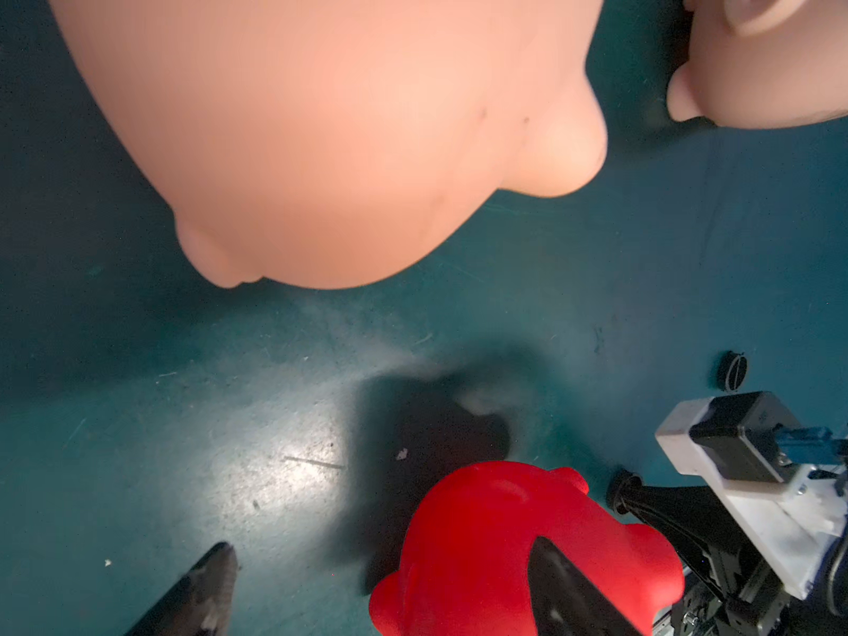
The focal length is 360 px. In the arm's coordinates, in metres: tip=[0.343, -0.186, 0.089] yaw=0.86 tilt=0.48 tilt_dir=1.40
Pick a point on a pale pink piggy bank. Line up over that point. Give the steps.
Pale pink piggy bank: at (789, 62)
Going straight down, the gripper lands at: (312, 415)
Offset right in the image ~ 0.201 m
Offset up in the image ~ 0.143 m
Image right, in the arm's axes = (cos(yaw), sin(yaw)) = (cos(0.86), sin(0.86)) = (0.652, 0.758)
Image up, in the arm's axes = (-sin(yaw), cos(yaw)) = (-0.758, 0.652)
Move = offset right * image right + offset up * image up = 0.201 * (0.652, 0.758) + 0.143 * (-0.758, 0.652) = (0.023, 0.246) m
Goal = tip + move = (0.343, -0.186) + (0.023, 0.246) = (0.366, 0.060) m
Length of the move = sqrt(0.023**2 + 0.246**2) = 0.247 m
Already lined up (within 0.02 m)? 0.247 >= 0.02, so no
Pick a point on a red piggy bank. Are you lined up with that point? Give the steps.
Red piggy bank: at (457, 590)
Going straight down, the gripper lands at: (312, 415)
Offset right in the image ~ 0.038 m
Offset up in the image ~ -0.047 m
Image right, in the arm's axes = (cos(yaw), sin(yaw)) = (cos(0.86), sin(0.86)) = (0.652, 0.758)
Image up, in the arm's axes = (-sin(yaw), cos(yaw)) = (-0.758, 0.652)
Move = offset right * image right + offset up * image up = 0.038 * (0.652, 0.758) + (-0.047) * (-0.758, 0.652) = (0.060, -0.002) m
Goal = tip + move = (0.343, -0.186) + (0.060, -0.002) = (0.403, -0.188) m
Length of the move = sqrt(0.060**2 + (-0.002)**2) = 0.060 m
Lined up (within 0.02 m)? 0.060 >= 0.02, so no
